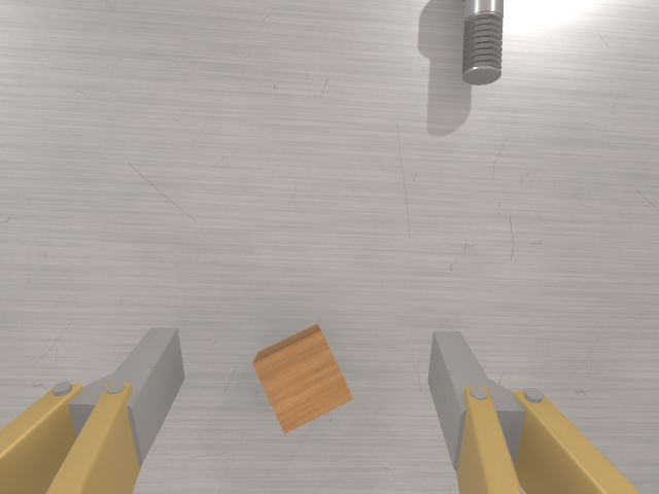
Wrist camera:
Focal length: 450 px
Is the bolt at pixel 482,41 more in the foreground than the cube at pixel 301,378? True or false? false
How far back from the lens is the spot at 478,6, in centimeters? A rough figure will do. approx. 18 centimeters
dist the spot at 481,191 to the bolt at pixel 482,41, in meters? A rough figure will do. approx. 0.06 meters
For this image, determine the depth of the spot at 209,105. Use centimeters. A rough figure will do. approx. 19 centimeters
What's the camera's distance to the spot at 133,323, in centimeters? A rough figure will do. approx. 18 centimeters
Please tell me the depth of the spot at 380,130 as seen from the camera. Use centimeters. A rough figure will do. approx. 19 centimeters
